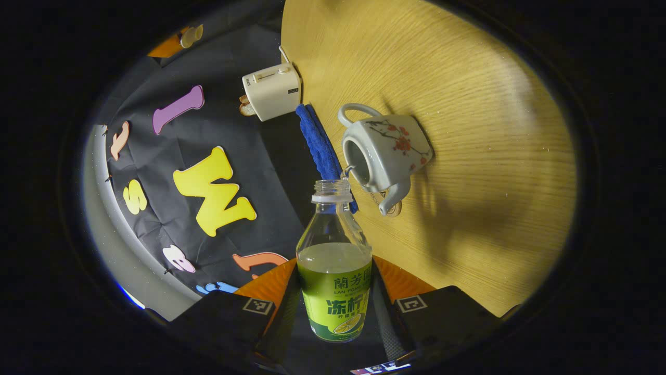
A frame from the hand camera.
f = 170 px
The image puts the wooden table at 468,156 at a depth of 8.6 cm.
The spot at pixel 434,151 sits 11.8 cm from the camera.
Of the spot at pixel 321,211 and the spot at pixel 334,164, the more distant from the viewpoint is the spot at pixel 334,164.
The distance from the camera to the spot at pixel 424,210 comes out to 16.6 cm.
The spot at pixel 428,225 is at a depth of 16.7 cm.
For the spot at pixel 406,289 versus the spot at pixel 339,133, closer to the camera is the spot at pixel 406,289.
In the real scene, the spot at pixel 321,211 and the wooden table at 468,156 are separated by 11.5 cm, point to point.
